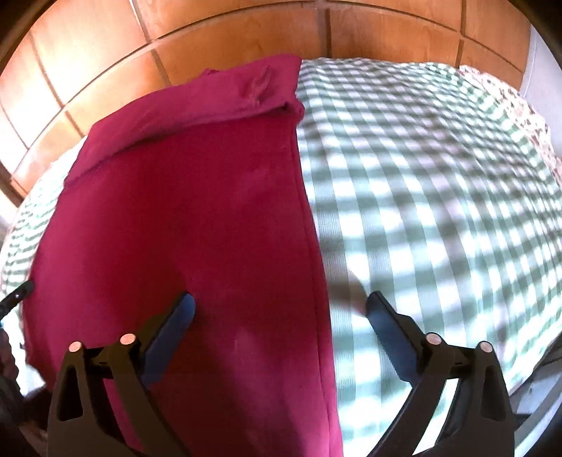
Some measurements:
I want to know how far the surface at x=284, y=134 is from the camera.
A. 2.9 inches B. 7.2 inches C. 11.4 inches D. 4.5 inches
B

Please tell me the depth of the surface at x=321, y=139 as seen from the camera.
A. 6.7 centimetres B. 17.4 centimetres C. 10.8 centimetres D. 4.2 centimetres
B

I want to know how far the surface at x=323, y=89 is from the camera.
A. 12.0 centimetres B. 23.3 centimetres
B

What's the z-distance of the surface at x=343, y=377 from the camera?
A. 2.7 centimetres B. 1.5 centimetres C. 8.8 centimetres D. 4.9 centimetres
C

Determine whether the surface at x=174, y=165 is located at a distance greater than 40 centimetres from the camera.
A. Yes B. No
B

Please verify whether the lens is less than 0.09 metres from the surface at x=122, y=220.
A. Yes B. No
B

